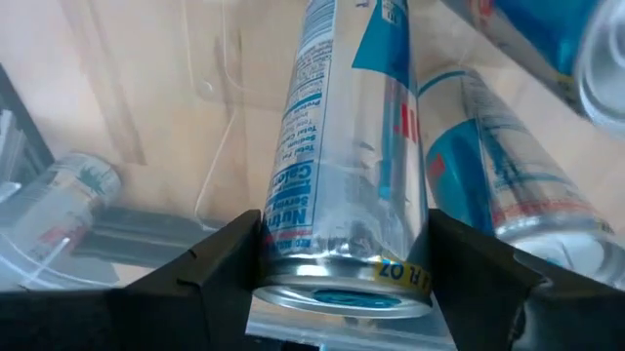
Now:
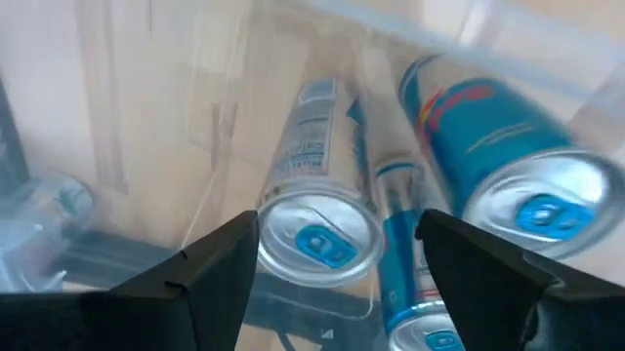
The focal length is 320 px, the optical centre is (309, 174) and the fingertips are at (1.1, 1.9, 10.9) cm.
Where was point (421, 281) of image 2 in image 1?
[497, 199]
